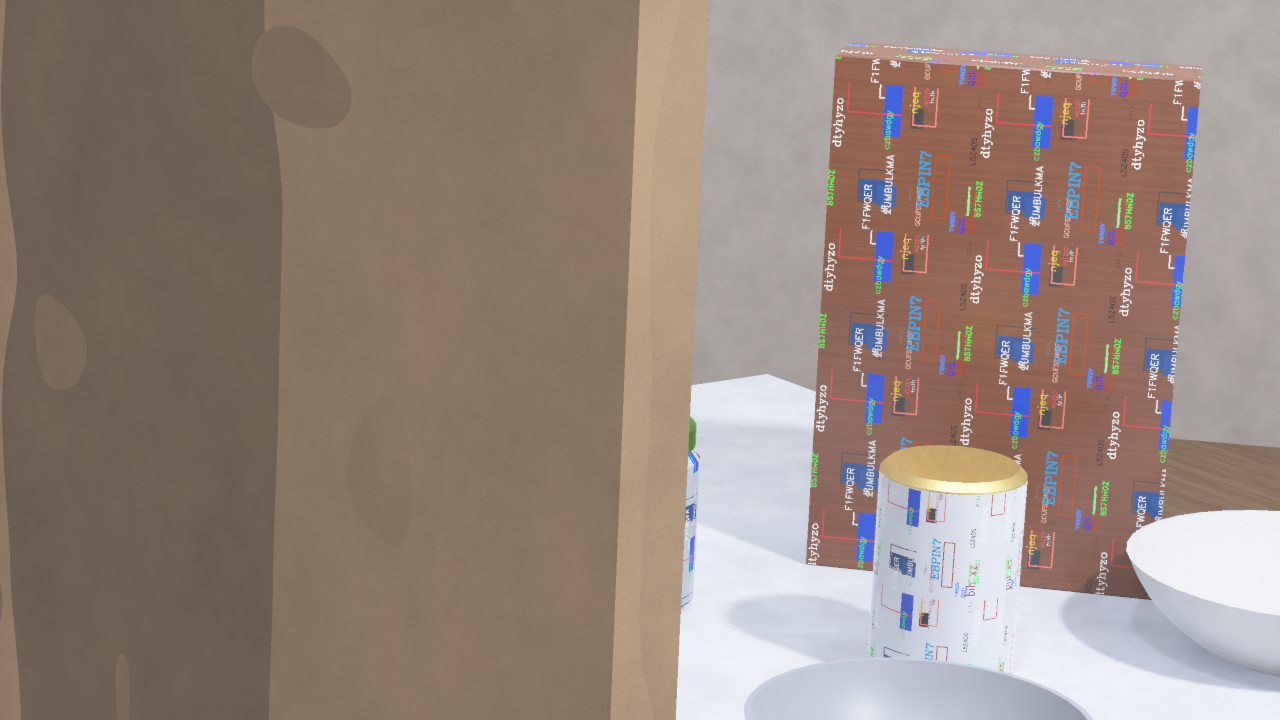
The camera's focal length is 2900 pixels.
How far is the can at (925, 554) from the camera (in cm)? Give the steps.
Actual size ≈ 7.3 cm
Edges: (874, 551), (1020, 562)
Size in the image = √((1020 − 874)² + (562 − 551)²) = 146 px
Distance = focal length × actual size ÷ size in the image = 2900 × 7.3 ÷ 146 = 145.0 cm
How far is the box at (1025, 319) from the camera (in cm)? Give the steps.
Actual size ≈ 19.4 cm
Edges: (821, 301), (1178, 333)
Size in the image = √((1178 − 821)² + (333 − 301)²) = 358 px
Distance = focal length × actual size ÷ size in the image = 2900 × 19.4 ÷ 358 = 157.2 cm
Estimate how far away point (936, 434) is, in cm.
160.4
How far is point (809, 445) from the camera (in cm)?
187.4
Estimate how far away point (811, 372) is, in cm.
444.1
